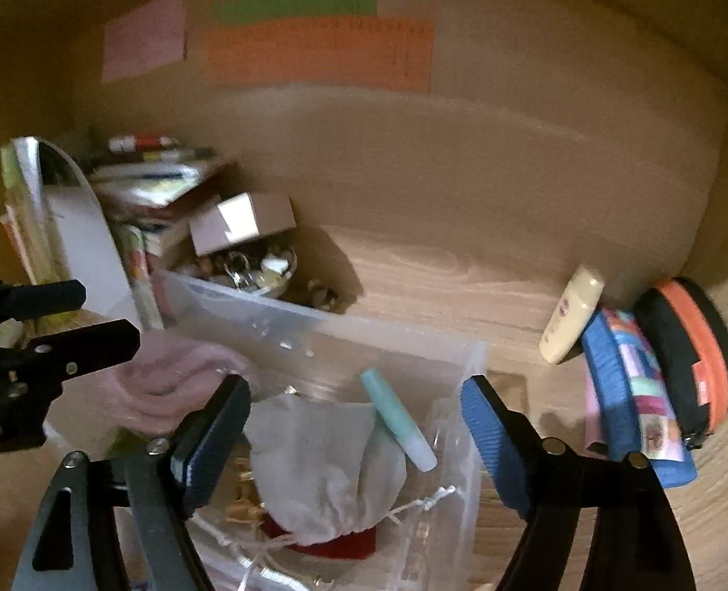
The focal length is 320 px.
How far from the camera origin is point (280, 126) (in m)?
0.257

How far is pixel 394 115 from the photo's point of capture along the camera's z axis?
0.235 meters

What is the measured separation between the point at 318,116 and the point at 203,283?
168 millimetres

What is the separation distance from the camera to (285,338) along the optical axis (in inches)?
8.98

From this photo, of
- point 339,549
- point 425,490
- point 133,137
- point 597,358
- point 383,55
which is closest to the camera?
point 339,549

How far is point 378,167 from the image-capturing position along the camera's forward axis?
264 millimetres

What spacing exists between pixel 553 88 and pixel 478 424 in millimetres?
255

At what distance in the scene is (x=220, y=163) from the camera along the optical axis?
0.264 m

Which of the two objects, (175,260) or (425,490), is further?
(175,260)

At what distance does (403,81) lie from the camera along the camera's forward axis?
21.6 centimetres

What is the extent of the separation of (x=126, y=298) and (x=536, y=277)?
0.369 meters

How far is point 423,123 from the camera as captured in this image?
234 mm

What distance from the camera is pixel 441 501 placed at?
0.148 m

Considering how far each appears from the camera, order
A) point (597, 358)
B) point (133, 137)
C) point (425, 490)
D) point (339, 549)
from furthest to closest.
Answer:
point (133, 137) > point (597, 358) > point (425, 490) > point (339, 549)

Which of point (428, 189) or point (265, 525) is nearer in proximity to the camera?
point (265, 525)

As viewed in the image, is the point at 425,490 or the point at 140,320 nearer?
the point at 425,490

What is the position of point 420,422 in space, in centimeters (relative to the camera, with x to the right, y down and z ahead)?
(4.2, 9.4, 22.5)

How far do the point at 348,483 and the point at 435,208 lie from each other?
22.8 centimetres

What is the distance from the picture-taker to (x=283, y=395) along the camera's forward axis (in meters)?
0.184

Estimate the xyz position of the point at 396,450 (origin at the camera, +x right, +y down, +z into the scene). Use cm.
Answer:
(1.9, 8.7, 16.6)

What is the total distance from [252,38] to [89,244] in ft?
0.786

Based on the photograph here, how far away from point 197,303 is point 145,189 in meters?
0.105

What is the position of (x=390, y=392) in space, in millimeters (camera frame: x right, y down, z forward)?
(17, 62, 199)
